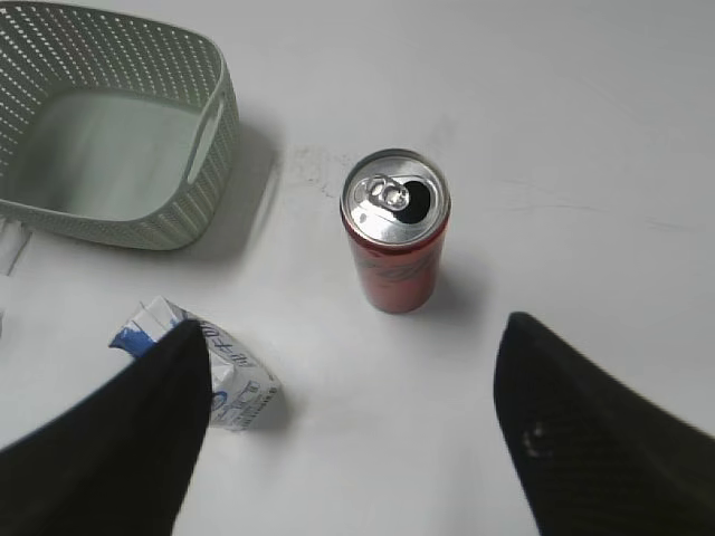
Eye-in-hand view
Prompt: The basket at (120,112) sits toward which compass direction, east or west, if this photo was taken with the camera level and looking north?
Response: West.

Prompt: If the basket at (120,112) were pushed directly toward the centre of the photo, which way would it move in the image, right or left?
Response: Right.

